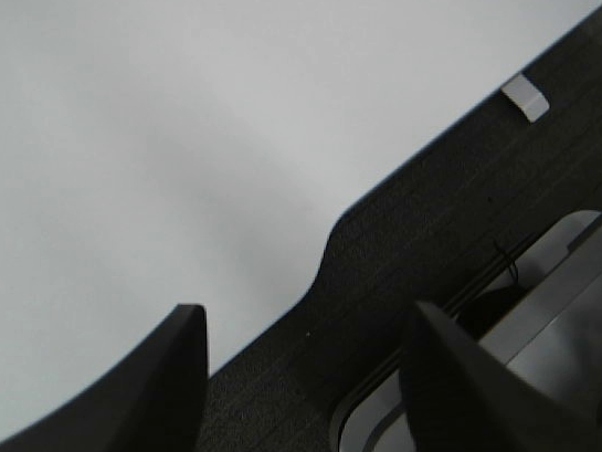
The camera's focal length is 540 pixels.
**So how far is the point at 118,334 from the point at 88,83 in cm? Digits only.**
15.7

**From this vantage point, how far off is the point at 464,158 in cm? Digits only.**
115.0

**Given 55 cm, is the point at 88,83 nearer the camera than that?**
yes

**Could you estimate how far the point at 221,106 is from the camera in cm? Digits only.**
34.1

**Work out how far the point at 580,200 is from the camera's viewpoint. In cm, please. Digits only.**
115.4

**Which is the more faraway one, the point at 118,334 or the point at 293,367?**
point at 293,367

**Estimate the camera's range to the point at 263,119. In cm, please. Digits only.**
34.0

